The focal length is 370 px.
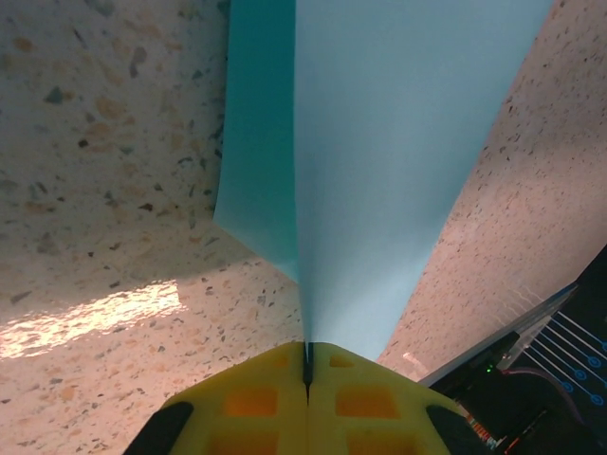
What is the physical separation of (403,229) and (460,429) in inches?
3.81

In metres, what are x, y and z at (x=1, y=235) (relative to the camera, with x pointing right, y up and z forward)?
(-0.054, -0.002, 0.065)

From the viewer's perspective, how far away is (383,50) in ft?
0.29

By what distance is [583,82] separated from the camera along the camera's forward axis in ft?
0.54

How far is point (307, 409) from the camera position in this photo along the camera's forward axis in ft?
0.20

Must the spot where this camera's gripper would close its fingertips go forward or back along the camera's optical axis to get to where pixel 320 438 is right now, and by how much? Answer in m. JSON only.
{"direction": "back", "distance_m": 0.039}

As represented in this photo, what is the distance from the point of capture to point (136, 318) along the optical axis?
0.310ft

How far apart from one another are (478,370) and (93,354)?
44.3 centimetres

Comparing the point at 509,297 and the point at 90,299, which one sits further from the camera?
the point at 509,297

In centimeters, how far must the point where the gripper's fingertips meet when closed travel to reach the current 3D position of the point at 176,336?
4.1

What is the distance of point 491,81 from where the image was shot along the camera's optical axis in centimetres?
12.4

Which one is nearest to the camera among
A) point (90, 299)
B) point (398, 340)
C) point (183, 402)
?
point (183, 402)

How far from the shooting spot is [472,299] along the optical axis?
27.5 cm

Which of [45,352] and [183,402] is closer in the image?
[183,402]

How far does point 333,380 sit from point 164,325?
0.05 metres

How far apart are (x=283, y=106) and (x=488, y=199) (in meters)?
0.14

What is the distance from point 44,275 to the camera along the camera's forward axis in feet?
0.24

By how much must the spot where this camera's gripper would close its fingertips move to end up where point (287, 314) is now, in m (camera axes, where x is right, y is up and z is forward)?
(-0.007, 0.002, 0.043)

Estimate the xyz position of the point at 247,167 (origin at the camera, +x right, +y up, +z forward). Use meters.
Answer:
(-0.013, 0.014, 0.085)

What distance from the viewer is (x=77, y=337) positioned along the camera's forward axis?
0.287ft

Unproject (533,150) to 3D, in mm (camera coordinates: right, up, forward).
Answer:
(112, 37, 178)

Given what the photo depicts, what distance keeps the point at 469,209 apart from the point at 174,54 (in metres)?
0.15

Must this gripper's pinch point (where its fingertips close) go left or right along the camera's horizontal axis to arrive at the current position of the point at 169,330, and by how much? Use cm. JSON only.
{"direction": "left", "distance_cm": 3.9}

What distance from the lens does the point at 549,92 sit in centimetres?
15.2

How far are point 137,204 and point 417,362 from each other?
0.27 metres

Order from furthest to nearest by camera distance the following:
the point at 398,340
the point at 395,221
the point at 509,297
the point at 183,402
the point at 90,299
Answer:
the point at 509,297, the point at 398,340, the point at 395,221, the point at 90,299, the point at 183,402
